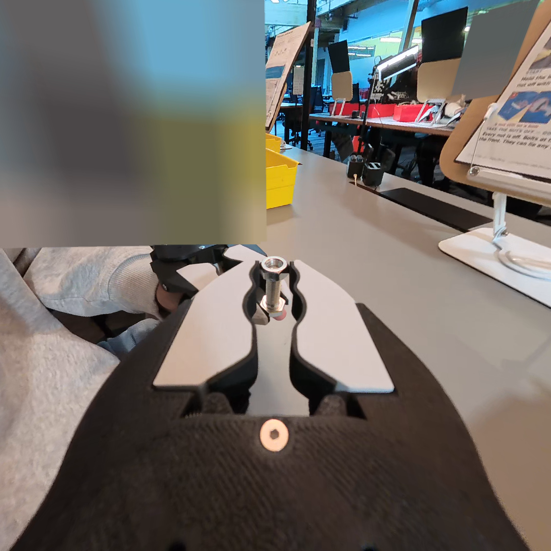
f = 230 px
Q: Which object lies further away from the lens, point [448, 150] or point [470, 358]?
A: Point [448, 150]
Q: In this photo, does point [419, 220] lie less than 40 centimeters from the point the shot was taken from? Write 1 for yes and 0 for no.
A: 0
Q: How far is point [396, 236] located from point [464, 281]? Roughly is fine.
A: Approximately 15 centimeters
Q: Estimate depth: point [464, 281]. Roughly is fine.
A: Approximately 36 centimeters
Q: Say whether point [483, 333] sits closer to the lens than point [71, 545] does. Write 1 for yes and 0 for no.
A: 0
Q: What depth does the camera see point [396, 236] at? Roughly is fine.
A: Approximately 47 centimeters
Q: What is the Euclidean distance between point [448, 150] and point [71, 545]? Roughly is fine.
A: Approximately 52 centimeters
